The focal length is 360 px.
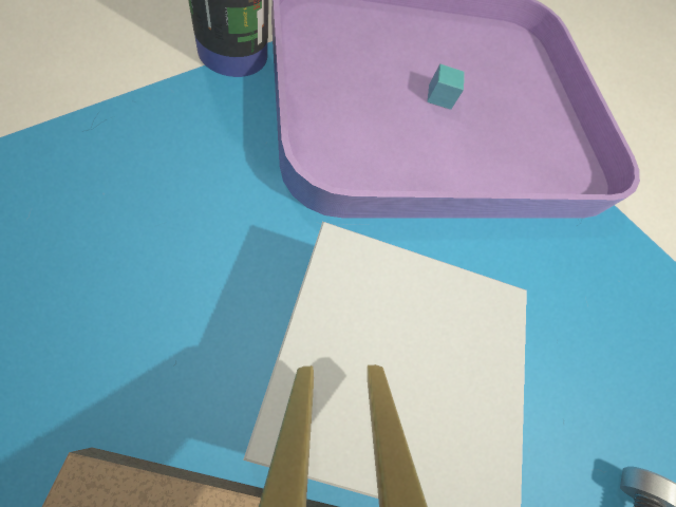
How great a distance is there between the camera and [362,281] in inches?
6.15

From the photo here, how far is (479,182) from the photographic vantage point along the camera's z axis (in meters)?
0.240

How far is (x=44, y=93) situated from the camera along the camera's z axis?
20.6 cm

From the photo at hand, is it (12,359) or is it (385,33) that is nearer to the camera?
(12,359)

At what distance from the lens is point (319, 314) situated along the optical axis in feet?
0.481

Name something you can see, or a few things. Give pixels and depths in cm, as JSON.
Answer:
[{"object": "box", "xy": [427, 361], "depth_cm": 14.7}, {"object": "cube", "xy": [446, 87], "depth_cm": 24.7}, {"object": "tray", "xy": [417, 144], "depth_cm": 24.3}]

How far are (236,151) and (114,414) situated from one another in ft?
0.488

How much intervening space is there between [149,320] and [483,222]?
7.91 inches

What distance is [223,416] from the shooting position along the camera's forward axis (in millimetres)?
158

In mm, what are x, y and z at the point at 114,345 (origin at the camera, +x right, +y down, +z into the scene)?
(-101, 42, 161)

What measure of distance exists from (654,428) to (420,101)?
0.246 metres

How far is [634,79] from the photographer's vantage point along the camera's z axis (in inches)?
13.20

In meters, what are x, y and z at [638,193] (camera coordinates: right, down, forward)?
(0.231, -0.046, 0.273)

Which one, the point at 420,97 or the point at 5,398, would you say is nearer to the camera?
the point at 5,398

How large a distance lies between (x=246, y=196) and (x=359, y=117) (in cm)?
9.8

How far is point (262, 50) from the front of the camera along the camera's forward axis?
23.4cm

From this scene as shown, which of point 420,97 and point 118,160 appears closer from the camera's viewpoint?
point 118,160

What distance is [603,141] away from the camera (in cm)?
26.8
